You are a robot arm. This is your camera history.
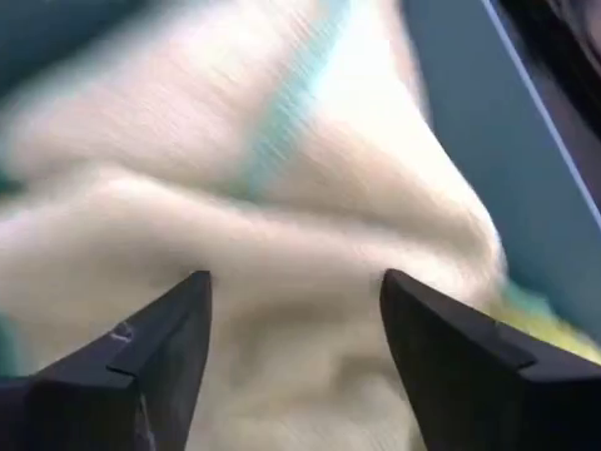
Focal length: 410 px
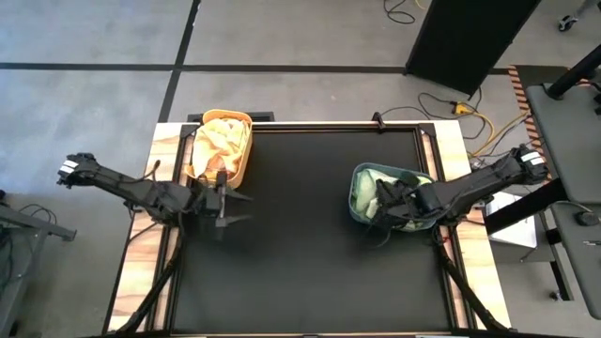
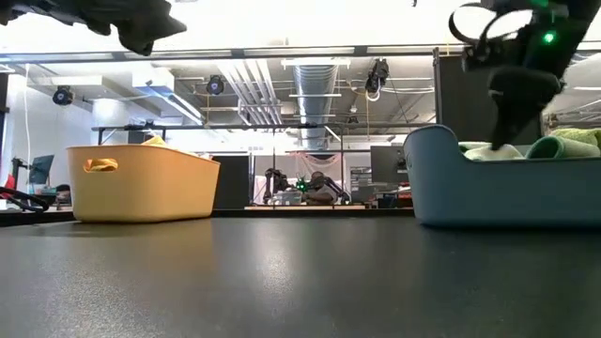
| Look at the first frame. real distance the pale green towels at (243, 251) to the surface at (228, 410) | 5.7 centimeters |
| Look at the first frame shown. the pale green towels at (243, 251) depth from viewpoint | 10.6 centimeters |
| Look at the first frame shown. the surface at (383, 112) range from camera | 11.9 centimeters |
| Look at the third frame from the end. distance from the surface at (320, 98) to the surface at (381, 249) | 4.5 centimeters |
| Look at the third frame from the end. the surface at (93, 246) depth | 9.9 centimeters |
